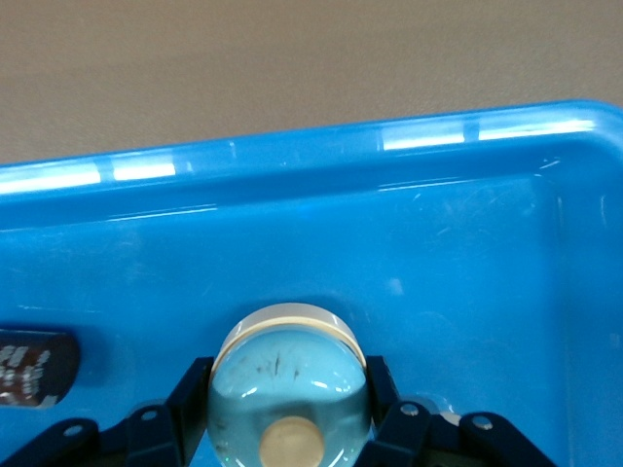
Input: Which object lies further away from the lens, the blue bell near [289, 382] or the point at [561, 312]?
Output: The point at [561, 312].
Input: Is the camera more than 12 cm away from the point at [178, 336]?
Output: Yep.
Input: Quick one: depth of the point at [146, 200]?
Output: Approx. 15.2 cm.
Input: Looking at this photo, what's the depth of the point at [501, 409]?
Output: Approx. 17.2 cm.
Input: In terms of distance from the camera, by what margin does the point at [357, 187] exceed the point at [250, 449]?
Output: Approx. 4.0 cm.
